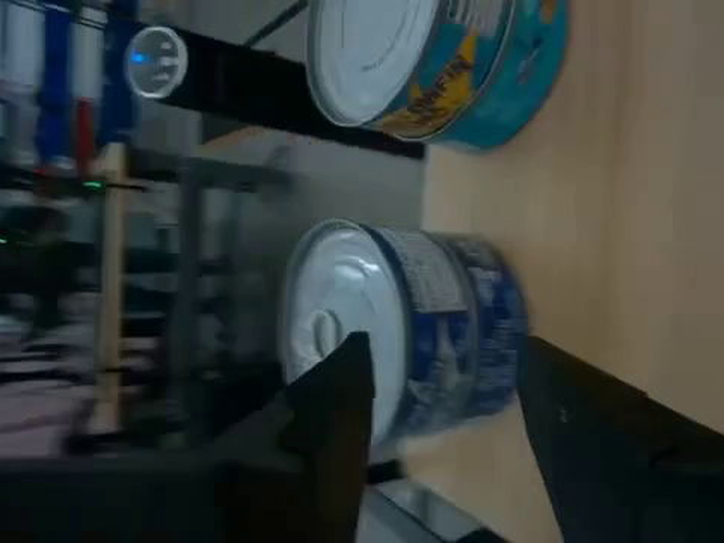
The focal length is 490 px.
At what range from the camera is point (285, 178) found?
2.590 m

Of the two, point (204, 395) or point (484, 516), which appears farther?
point (204, 395)

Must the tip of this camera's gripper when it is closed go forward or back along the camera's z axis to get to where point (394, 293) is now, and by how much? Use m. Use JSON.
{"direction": "forward", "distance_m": 0.048}

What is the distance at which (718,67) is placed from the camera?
0.430ft

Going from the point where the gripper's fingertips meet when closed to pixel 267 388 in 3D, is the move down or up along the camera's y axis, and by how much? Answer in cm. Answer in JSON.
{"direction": "down", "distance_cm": 50.0}

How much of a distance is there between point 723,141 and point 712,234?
0.088 feet

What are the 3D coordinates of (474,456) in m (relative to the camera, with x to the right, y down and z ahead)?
(0.048, 0.079, 0.205)

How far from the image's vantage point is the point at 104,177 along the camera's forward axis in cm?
218.4

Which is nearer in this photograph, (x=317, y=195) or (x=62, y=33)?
(x=317, y=195)

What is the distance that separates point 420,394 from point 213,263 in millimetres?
2825

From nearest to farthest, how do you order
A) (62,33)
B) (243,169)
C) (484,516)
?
(484,516) → (243,169) → (62,33)

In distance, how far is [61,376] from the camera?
7.870 feet

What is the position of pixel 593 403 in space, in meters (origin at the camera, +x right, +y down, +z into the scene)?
(0.035, 0.020, 0.070)

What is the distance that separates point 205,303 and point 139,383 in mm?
554

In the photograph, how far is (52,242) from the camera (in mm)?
2358

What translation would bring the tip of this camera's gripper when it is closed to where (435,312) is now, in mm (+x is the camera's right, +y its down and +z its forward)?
(3, -6, 50)

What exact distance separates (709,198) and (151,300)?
2.767 m

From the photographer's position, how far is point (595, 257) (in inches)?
6.37

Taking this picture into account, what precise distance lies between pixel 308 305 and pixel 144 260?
2.562 meters

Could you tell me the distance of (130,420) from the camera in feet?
7.794

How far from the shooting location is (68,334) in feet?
7.806

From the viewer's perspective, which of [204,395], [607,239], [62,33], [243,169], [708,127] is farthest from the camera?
[62,33]

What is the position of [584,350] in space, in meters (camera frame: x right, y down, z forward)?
(0.078, 0.028, 0.164)

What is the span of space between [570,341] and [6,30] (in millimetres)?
4854

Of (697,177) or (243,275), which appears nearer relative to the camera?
(697,177)

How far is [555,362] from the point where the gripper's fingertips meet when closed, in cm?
2.6

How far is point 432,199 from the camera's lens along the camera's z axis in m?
0.234
